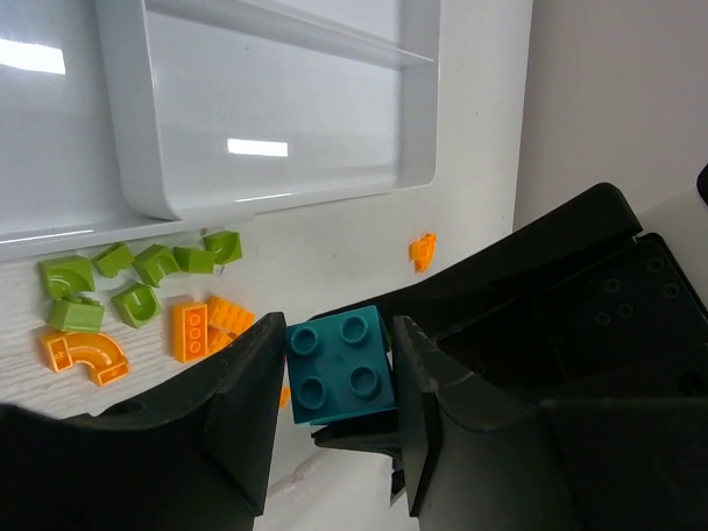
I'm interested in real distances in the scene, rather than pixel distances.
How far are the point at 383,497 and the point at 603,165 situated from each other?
21.68 inches

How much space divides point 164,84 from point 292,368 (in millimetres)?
168

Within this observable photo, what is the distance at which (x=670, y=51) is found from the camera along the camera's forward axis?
0.59 m

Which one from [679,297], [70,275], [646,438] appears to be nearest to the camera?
[646,438]

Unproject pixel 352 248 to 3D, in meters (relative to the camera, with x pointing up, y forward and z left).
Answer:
(0.014, 0.380, 0.001)

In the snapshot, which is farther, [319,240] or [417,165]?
[417,165]

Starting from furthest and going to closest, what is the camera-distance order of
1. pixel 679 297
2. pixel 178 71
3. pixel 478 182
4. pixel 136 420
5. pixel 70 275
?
pixel 478 182, pixel 178 71, pixel 70 275, pixel 679 297, pixel 136 420

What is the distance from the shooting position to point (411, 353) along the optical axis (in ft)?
0.35

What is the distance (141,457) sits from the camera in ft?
0.16

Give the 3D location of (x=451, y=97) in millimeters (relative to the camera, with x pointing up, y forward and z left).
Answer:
(180, 486, -104)

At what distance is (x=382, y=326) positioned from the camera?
152 millimetres

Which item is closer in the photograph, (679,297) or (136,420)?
(136,420)

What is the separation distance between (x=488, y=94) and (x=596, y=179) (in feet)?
0.78

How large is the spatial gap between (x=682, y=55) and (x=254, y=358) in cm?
72.6

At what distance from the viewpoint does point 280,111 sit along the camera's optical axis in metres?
0.29

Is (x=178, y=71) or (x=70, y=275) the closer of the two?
(x=70, y=275)

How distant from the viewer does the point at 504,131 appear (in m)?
0.62

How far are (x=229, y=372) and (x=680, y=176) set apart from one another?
0.71 meters

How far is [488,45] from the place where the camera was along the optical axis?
1.780ft

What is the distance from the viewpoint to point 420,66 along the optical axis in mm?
387

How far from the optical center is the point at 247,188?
0.28 meters

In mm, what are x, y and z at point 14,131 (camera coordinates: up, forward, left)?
(54, 184, 136)

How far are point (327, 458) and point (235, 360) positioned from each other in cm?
32.7
